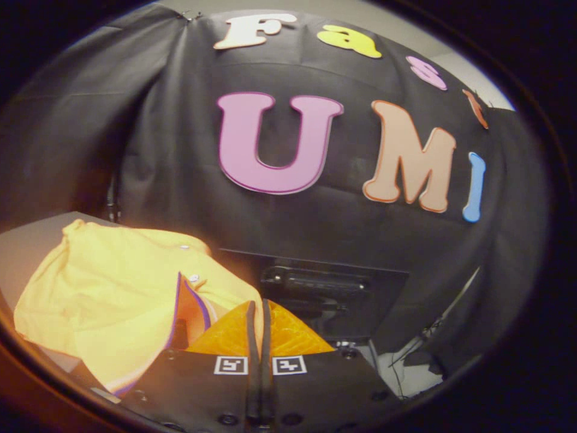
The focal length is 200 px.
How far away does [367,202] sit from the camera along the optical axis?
462 millimetres

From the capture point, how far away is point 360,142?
415 mm

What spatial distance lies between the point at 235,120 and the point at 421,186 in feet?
1.698

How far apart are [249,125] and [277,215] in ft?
0.894

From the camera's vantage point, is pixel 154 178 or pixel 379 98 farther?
pixel 154 178

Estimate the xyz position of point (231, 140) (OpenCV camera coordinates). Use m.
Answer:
(-0.139, -0.223, 0.449)

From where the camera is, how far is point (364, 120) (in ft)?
1.313

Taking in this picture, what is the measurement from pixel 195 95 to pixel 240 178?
1.077 ft

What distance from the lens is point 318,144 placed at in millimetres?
424

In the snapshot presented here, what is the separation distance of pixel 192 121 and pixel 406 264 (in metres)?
0.784

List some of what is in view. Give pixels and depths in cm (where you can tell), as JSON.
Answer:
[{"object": "long dark handle", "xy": [314, 279], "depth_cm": 29.7}, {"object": "dark washing machine", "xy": [332, 301], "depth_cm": 31.0}, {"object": "yellow shirt", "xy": [115, 295]}, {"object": "grey table", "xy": [20, 247]}]

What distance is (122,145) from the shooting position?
38.9 centimetres

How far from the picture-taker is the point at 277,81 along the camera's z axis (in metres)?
0.395

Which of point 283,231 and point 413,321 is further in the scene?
point 413,321

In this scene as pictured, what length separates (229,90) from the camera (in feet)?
1.344

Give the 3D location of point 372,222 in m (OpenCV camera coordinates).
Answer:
(0.219, 0.015, 0.478)

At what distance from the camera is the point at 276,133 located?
17.19 inches

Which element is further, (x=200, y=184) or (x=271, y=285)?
(x=200, y=184)
